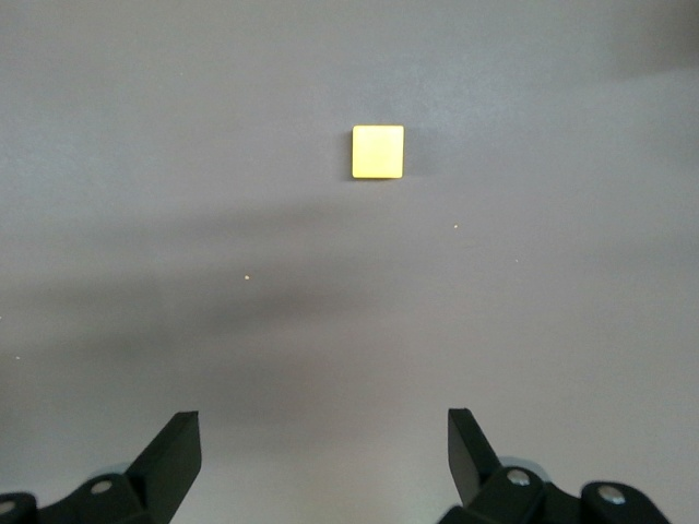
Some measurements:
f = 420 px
**Question:** Using depth, how far is pixel (x=117, y=145) from pixel (x=198, y=323)? I need it in centimetres.
**Answer:** 21.9 centimeters.

**Question:** Using depth, how far is pixel (x=232, y=413) from pixel (x=421, y=30)? I need it in centimetres.
**Answer:** 49.5 centimeters.

**Question:** Using depth, how far is pixel (x=335, y=508) from pixel (x=493, y=152)? I need it in centimetres.
**Answer:** 49.9 centimeters.

**Question:** Which of pixel (x=493, y=152) and pixel (x=335, y=508) is the camera farther from?
**Answer:** Pixel (x=335, y=508).

**Question:** Camera-to-pixel (x=232, y=413) range? I need it in centimetres.
**Answer:** 53.9 centimeters.

